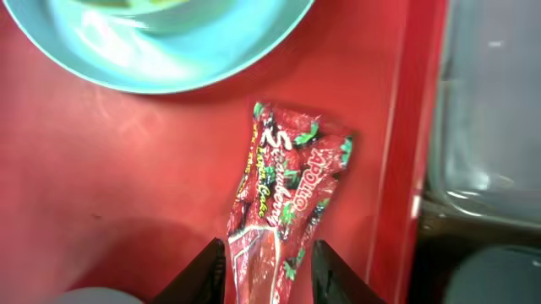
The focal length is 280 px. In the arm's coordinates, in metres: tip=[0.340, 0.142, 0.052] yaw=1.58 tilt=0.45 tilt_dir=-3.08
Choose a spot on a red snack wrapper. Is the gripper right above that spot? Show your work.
Red snack wrapper: pixel (301, 143)
Where the gripper would land: (270, 220)
Gap right in the picture ≈ 0.015 m
Gap up in the picture ≈ 0.040 m
Picture right, in the arm's axes = (cos(yaw), sin(yaw)) = (cos(1.58), sin(1.58)) = (-0.009, 1.000)
Picture up, in the arm's axes = (-sin(yaw), cos(yaw)) = (-1.000, -0.009)
Move = gap right × picture right + gap up × picture up = 0.015 × (-0.009, 1.000) + 0.040 × (-1.000, -0.009) = (-0.040, 0.015) m
Goal = tip + move = (0.340, 0.142) + (-0.040, 0.015) = (0.300, 0.157) m
Length of the move = √((-0.040)² + 0.015²) = 0.043 m
Lined up (within 0.02 m)? 0.043 ≥ 0.02, so no
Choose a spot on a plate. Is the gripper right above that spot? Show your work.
Plate: pixel (172, 59)
Where the gripper would land: (270, 220)
Gap right in the picture ≈ -0.057 m
Gap up in the picture ≈ 0.088 m
Picture right, in the arm's axes = (cos(yaw), sin(yaw)) = (cos(1.58), sin(1.58)) = (-0.009, 1.000)
Picture up, in the arm's axes = (-sin(yaw), cos(yaw)) = (-1.000, -0.009)
Move = gap right × picture right + gap up × picture up = -0.057 × (-0.009, 1.000) + 0.088 × (-1.000, -0.009) = (-0.087, -0.058) m
Goal = tip + move = (0.340, 0.142) + (-0.087, -0.058) = (0.253, 0.084) m
Length of the move = √((-0.087)² + (-0.058)²) = 0.105 m
Lined up (within 0.02 m)? 0.105 ≥ 0.02, so no
